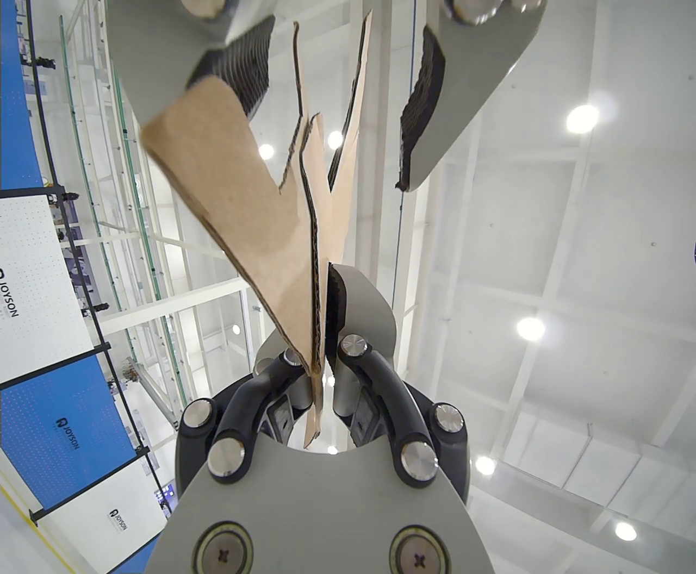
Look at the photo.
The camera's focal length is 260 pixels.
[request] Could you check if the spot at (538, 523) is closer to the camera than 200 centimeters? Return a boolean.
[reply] False
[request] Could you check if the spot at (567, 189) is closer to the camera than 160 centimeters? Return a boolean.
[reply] False
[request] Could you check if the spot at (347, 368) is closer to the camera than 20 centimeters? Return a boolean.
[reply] True
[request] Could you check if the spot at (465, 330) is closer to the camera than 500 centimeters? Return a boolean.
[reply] True
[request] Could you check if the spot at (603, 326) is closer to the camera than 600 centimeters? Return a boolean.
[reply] True
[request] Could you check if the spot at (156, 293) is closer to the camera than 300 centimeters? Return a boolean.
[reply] False
